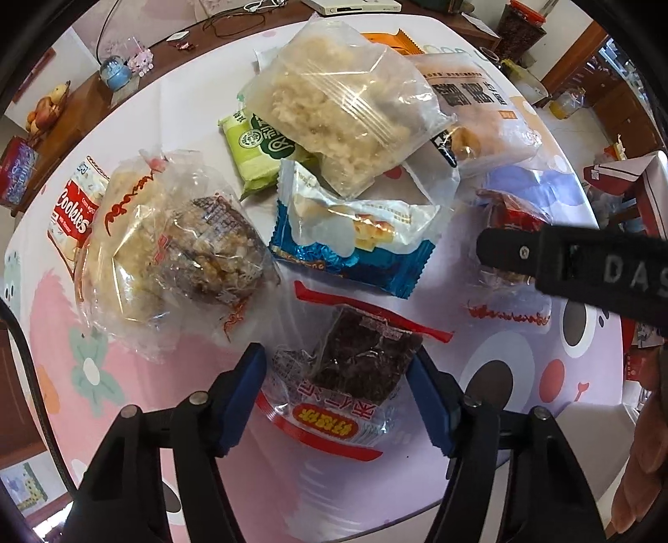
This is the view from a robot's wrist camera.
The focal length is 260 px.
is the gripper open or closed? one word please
open
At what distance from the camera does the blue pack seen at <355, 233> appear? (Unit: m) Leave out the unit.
0.097
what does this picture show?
a black gripper reaching for a packaged snack on a round, cartoon-patterned table covered with other snack packets.
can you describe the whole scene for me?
several packaged snacks are spread over a round table with a pastel cartoon-patterned top. a black gripper with two blue-grey tips reaches in around a clear, red-edged packet holding a dark brown snack. behind the table there's a wooden surface with small ornaments, and part of a hand shows at the right edge.
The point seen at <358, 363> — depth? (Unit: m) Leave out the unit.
0.101
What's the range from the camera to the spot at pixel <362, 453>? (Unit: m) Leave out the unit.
0.119
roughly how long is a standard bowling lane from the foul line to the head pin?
60 feet, about 18 metres
